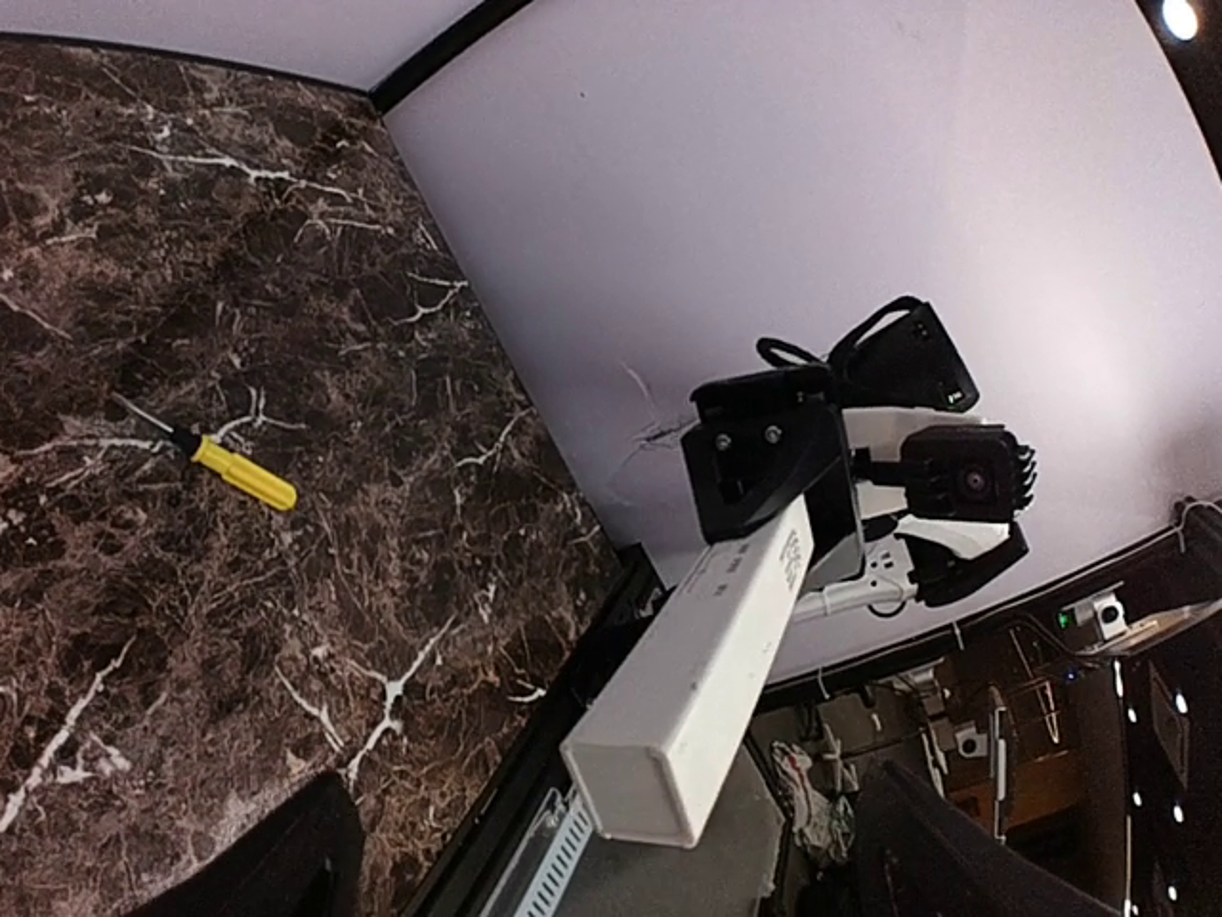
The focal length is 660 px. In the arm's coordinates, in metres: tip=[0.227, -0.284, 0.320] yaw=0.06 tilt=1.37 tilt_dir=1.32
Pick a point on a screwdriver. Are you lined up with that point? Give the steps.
Screwdriver: at (235, 469)
Where the gripper would land, going straight down: (83, 828)
Error right in the image ≈ 0.003 m
Error up in the image ≈ 0.240 m
Image right, in the arm's axes = (cos(yaw), sin(yaw)) = (cos(0.06), sin(0.06)) = (0.998, 0.060)
Image up, in the arm's axes = (-sin(yaw), cos(yaw)) = (-0.060, 0.998)
Move = error right × image right + error up × image up = 0.003 × (0.998, 0.060) + 0.240 × (-0.060, 0.998) = (-0.011, 0.240) m
Target = tip + move = (0.227, -0.284) + (-0.011, 0.240) = (0.216, -0.044) m
Distance to move = √((-0.011)² + 0.240²) = 0.240 m
Lined up (within 0.02 m)? 0.240 ≥ 0.02, so no
